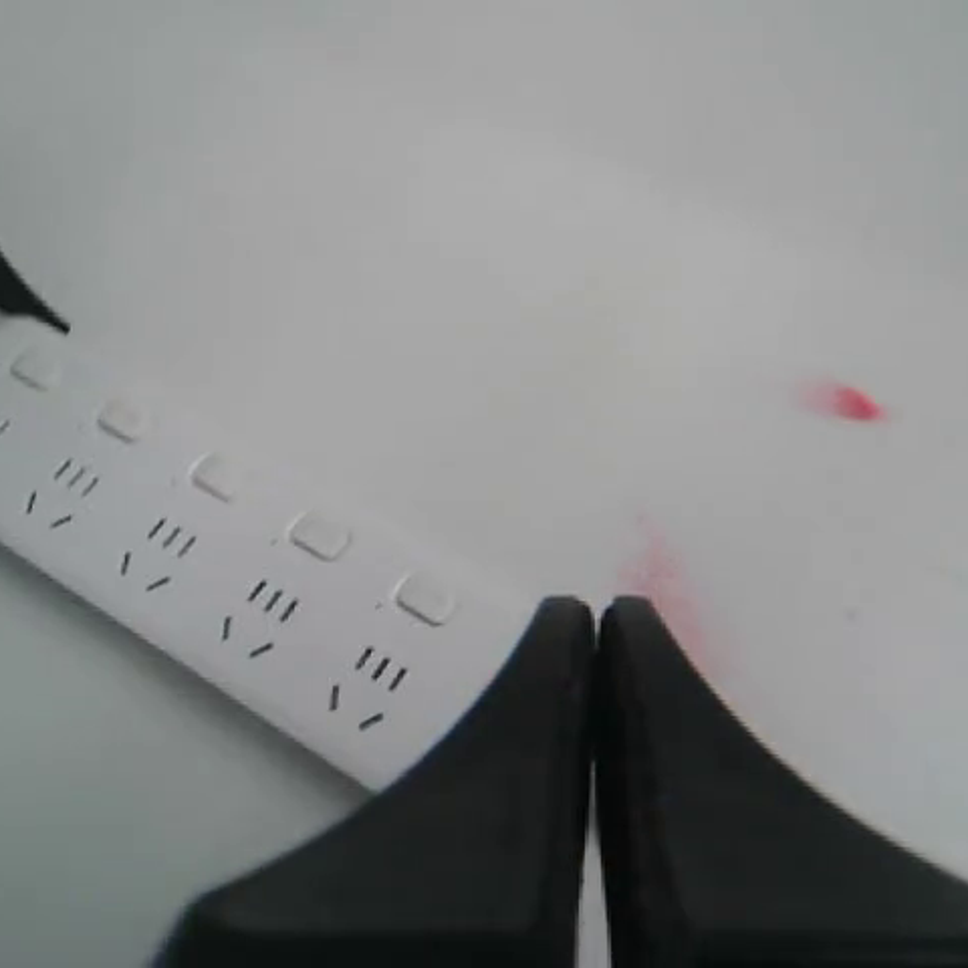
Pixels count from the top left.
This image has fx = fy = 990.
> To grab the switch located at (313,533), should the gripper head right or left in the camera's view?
Left
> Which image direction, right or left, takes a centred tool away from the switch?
Right
